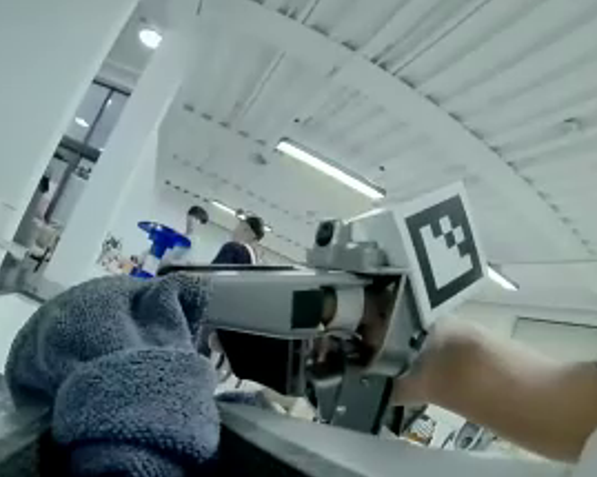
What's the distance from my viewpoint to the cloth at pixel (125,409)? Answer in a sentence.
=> The cloth at pixel (125,409) lies at roughly 0.2 feet from the camera.
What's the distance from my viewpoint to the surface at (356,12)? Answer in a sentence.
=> The surface at (356,12) lies at roughly 6.5 feet from the camera.
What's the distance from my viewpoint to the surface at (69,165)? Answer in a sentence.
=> The surface at (69,165) lies at roughly 15.8 feet from the camera.
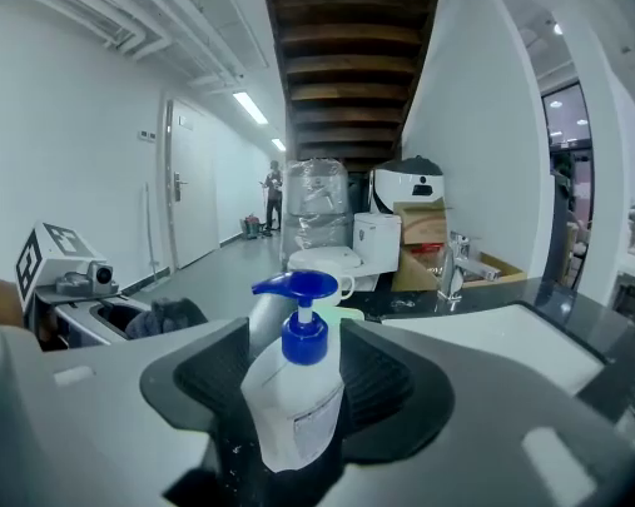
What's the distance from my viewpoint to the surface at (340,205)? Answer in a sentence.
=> The surface at (340,205) lies at roughly 4.6 feet from the camera.
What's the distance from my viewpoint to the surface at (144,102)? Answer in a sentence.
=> The surface at (144,102) lies at roughly 3.2 feet from the camera.
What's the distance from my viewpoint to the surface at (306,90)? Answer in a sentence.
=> The surface at (306,90) lies at roughly 4.5 feet from the camera.
